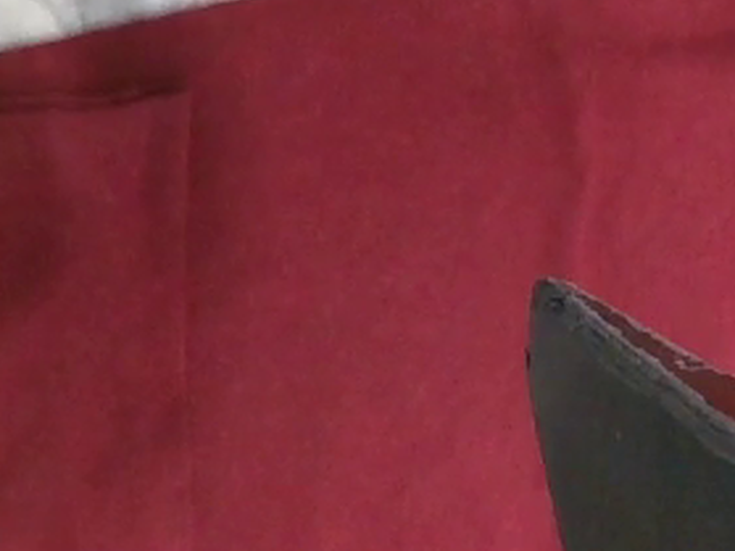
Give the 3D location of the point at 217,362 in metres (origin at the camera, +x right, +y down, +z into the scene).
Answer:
(-0.042, 0.024, 0.289)

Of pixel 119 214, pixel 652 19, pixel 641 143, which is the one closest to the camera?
pixel 119 214

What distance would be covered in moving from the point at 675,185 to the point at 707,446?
0.837 feet

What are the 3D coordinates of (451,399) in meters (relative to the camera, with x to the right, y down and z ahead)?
(0.026, 0.039, 0.338)

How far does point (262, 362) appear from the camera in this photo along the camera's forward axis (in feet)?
0.974

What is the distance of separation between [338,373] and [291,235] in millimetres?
52

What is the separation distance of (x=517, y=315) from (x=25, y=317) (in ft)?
0.502

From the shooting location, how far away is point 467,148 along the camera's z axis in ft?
0.955

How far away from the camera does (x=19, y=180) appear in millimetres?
237

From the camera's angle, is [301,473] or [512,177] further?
[301,473]

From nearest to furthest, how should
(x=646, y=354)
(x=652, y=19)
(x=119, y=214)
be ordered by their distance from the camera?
(x=646, y=354) < (x=119, y=214) < (x=652, y=19)

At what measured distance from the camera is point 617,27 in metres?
0.294

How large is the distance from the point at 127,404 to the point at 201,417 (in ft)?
0.079

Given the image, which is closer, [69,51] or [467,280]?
[69,51]

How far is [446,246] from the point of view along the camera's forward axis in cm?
30.6

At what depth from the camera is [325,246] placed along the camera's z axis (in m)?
0.286

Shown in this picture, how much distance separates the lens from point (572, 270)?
1.091ft

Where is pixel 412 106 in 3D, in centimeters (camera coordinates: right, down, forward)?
(1.2, -4.5, 27.6)

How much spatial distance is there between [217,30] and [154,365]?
0.306 ft

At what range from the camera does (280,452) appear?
0.317 metres

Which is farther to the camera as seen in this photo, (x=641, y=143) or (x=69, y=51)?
(x=641, y=143)

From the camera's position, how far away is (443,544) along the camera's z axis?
0.371m

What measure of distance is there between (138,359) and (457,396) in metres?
0.110
